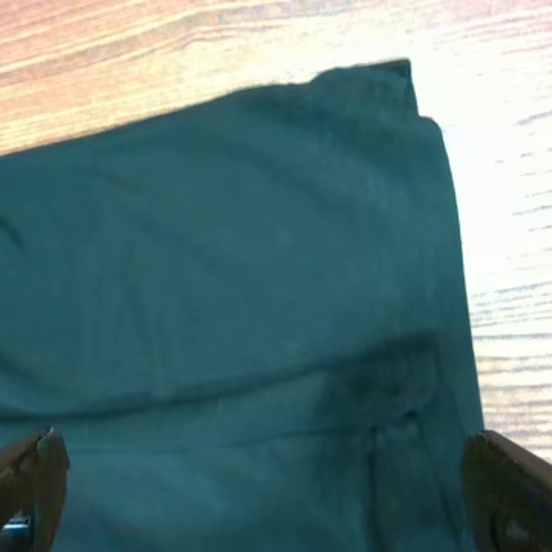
- fingertips to the cloth at (166, 285) (cm): 23.4
